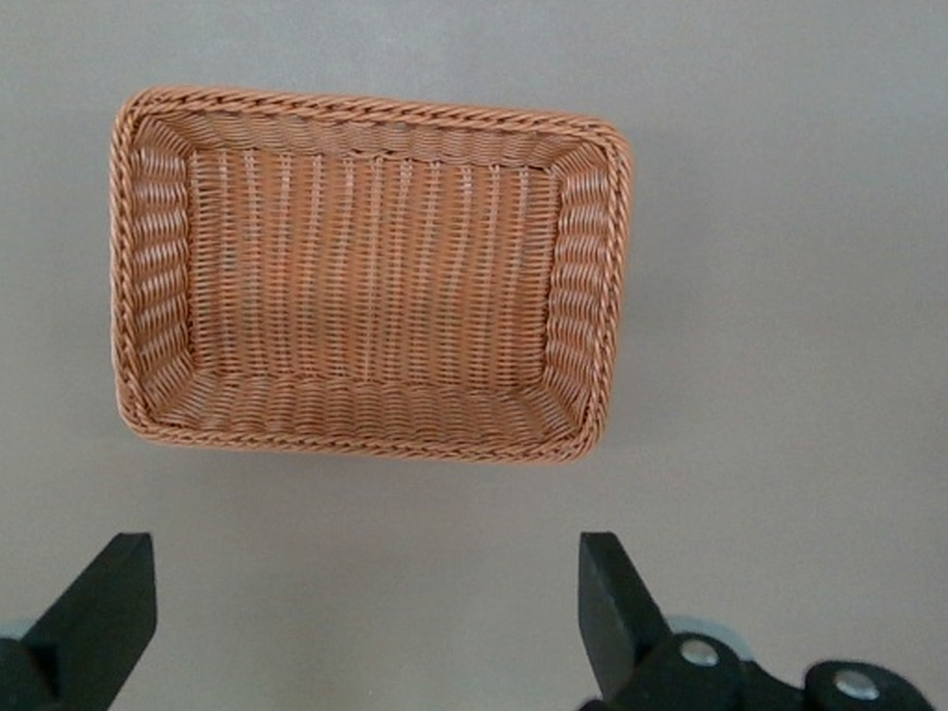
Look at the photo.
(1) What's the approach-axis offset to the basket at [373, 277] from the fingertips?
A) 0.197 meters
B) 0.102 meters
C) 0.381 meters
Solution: C) 0.381 meters
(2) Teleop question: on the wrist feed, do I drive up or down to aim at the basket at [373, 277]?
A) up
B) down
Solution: A) up
